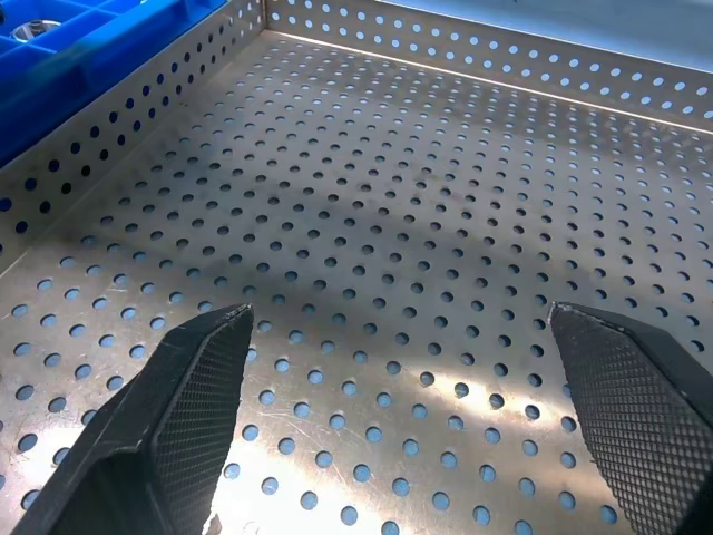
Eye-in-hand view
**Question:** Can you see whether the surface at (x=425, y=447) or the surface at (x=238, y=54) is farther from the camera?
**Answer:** The surface at (x=238, y=54)

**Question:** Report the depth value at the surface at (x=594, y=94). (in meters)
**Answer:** 0.366 m

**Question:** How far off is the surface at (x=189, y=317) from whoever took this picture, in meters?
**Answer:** 0.215 m

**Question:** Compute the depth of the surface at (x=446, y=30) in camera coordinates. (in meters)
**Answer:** 0.370 m

